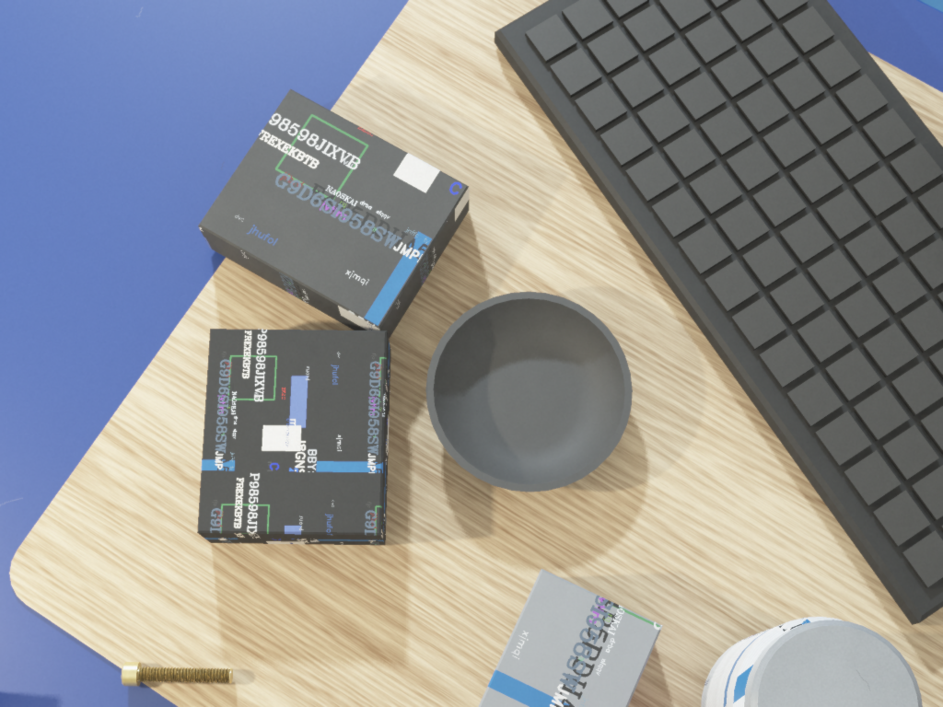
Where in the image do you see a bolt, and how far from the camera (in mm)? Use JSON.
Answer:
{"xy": [172, 675], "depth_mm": 558}

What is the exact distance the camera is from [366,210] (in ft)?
1.917

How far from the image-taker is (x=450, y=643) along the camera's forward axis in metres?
0.568

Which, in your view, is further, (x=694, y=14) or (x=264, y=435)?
(x=694, y=14)

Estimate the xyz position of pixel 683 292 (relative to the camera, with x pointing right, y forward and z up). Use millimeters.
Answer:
(87, 592, 25)

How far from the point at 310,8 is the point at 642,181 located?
0.170m

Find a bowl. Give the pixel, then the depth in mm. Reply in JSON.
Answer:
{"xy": [529, 391], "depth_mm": 590}

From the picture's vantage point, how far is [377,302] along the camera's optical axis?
57.4 centimetres

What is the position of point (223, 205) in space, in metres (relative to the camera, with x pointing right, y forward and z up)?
(-0.101, 0.585, 0.060)

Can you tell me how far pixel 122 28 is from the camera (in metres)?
0.639

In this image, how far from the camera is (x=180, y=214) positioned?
616mm

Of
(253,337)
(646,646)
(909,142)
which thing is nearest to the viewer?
(646,646)

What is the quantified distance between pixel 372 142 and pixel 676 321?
0.481 feet

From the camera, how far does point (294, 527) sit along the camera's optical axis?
549mm

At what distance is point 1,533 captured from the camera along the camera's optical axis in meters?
0.581

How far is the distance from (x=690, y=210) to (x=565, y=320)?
70 millimetres

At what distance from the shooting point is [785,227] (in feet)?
1.962

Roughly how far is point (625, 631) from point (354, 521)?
110mm

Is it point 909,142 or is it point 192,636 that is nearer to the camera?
point 192,636
